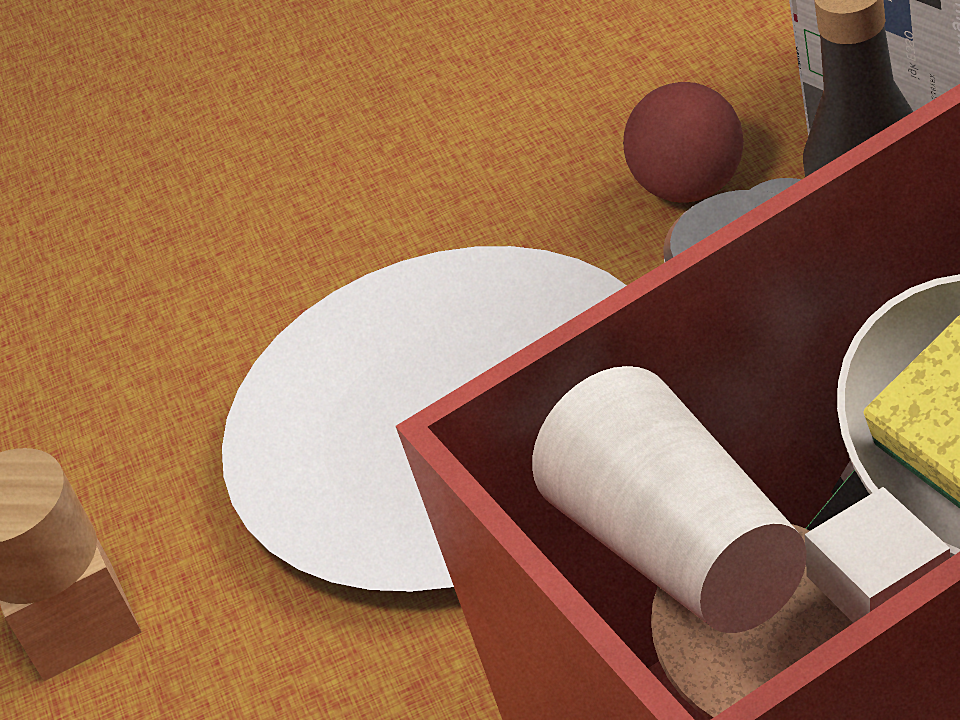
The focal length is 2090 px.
**What is the depth value of the ball at <683, 142>?
[A] 218 centimeters [B] 782 centimeters [C] 115 centimeters [D] 413 centimeters**
C

**What is the depth value of the cup at <667, 499>?
[A] 76 centimeters [B] 37 centimeters**
A

**What is the depth value of the block at <871, 553>?
[A] 21 centimeters [B] 78 centimeters [C] 150 centimeters [D] 40 centimeters**
B

